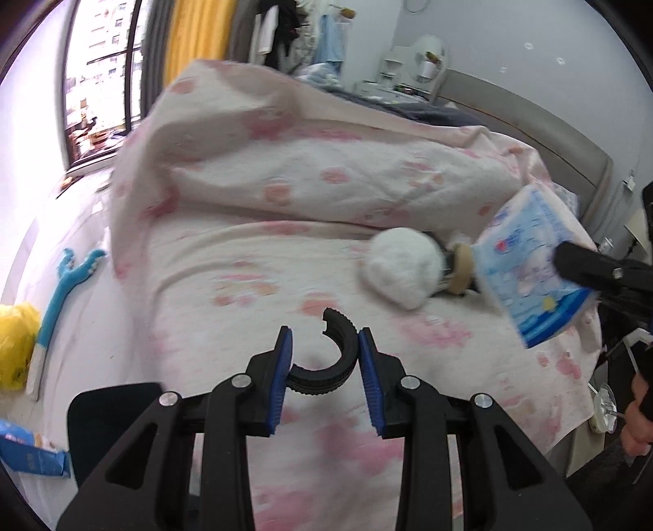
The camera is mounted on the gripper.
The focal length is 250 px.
distance from camera to the point at <240, 328> = 16.5 centimeters
spatial distance the point at <352, 245> to the point at <468, 364> = 16.6 centimeters
estimated depth of the point at <352, 245> = 26.7 centimeters
